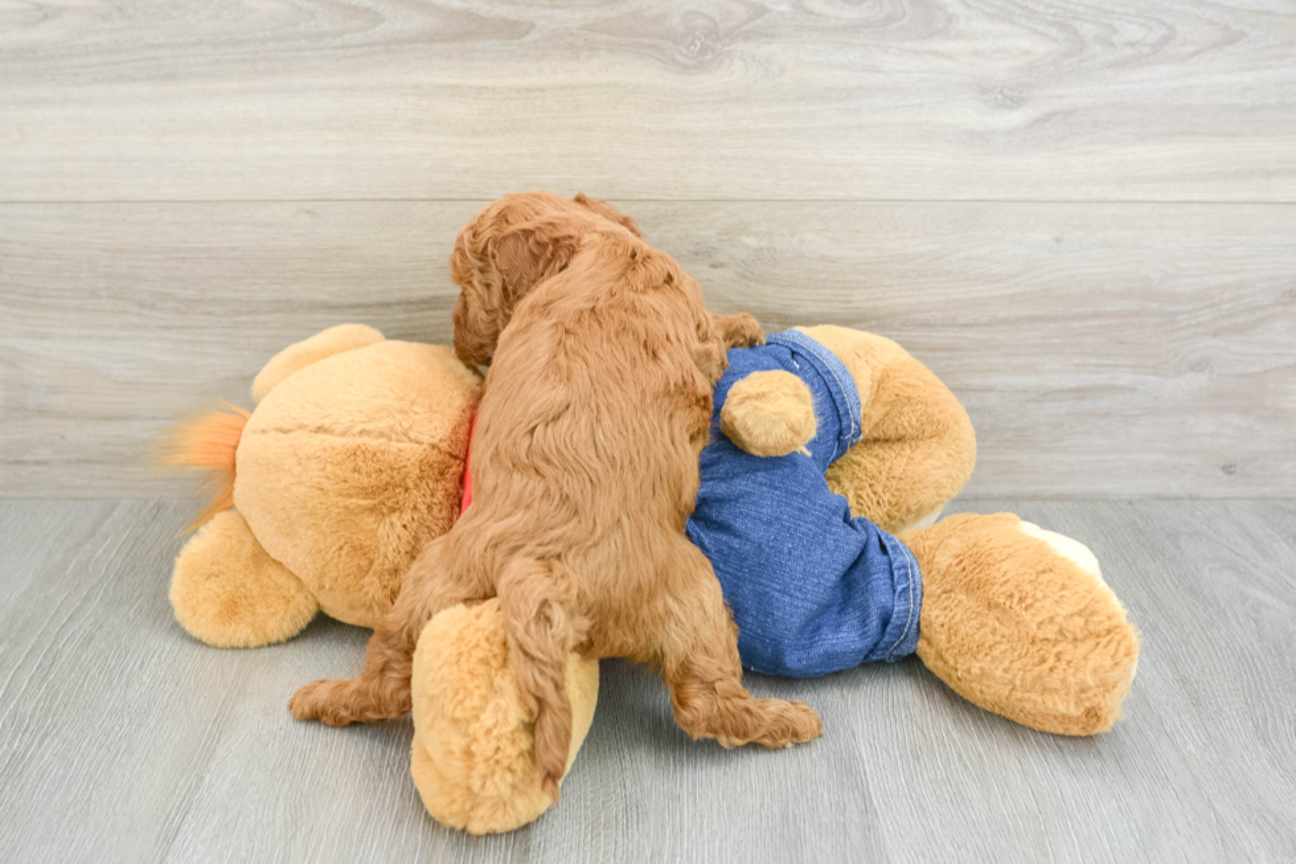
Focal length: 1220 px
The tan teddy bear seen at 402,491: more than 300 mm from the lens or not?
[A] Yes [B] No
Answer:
A
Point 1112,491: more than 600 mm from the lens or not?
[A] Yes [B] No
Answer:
A
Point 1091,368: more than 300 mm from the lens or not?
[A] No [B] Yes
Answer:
B
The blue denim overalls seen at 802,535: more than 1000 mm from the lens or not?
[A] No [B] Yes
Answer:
A
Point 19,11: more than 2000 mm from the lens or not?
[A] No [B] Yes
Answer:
A
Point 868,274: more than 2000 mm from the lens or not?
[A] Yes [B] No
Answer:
B
